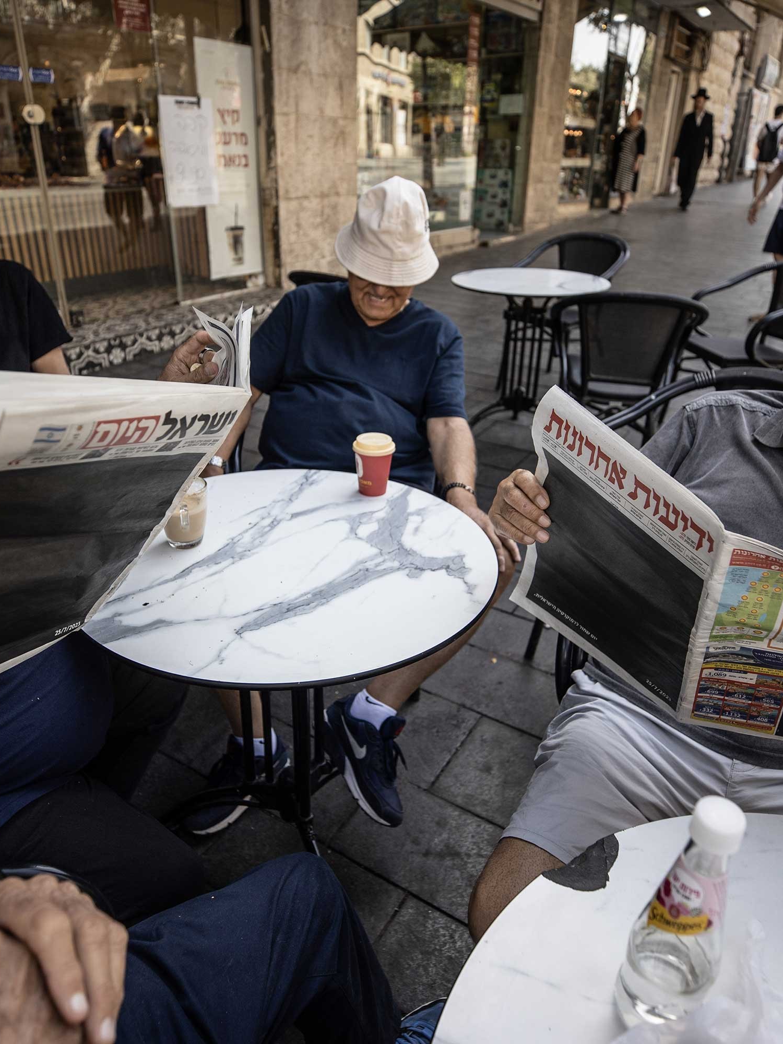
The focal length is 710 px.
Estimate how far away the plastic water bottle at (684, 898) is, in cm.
69.7
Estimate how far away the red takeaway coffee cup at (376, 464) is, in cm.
175.9
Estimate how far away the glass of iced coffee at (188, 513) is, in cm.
154.0
